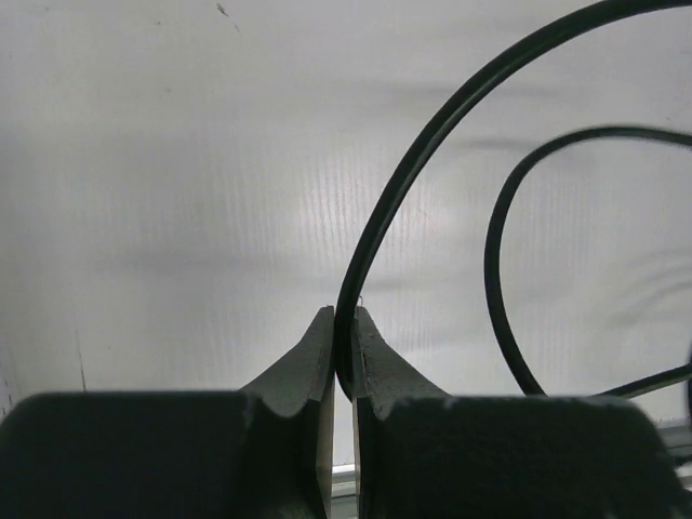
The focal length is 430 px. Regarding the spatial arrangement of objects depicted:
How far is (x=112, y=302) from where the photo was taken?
240 millimetres

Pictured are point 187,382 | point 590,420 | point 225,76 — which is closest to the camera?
point 590,420

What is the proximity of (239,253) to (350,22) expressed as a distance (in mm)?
148

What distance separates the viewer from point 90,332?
0.24 meters

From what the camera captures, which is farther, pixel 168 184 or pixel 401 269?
pixel 401 269

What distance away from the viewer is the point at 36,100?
0.713 feet

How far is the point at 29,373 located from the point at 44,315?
1.36 inches

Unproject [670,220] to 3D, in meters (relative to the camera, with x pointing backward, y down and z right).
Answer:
(-0.289, -0.039, 0.240)

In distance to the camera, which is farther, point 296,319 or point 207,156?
point 296,319

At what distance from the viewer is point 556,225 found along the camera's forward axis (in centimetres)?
27.6

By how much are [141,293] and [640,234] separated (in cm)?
33.3

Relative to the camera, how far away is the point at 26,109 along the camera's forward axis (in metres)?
0.22

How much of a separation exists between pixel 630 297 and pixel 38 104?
39.0cm

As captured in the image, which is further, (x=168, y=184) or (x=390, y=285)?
(x=390, y=285)

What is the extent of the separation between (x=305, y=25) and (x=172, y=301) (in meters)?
0.17

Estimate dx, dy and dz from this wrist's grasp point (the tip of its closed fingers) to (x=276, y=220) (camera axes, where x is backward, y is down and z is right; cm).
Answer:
(-9.7, -4.9, -3.3)

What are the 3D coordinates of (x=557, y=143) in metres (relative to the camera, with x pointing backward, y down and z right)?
(-0.267, -0.085, 0.145)

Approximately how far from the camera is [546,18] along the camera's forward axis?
253mm

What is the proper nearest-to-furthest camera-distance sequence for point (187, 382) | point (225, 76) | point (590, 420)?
point (590, 420)
point (225, 76)
point (187, 382)

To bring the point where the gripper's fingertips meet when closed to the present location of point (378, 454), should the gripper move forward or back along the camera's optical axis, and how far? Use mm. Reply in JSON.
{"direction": "back", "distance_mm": 103}

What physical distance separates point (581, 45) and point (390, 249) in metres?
0.18

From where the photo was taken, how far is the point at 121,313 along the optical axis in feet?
0.79

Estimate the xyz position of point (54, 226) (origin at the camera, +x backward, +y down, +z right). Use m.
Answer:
(-0.229, -0.026, -0.152)

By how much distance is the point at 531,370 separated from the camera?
0.957ft

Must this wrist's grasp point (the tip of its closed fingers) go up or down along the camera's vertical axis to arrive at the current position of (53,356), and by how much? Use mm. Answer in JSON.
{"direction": "down", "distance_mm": 29}

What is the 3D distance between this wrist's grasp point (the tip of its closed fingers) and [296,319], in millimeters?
112

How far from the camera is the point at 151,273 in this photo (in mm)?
241
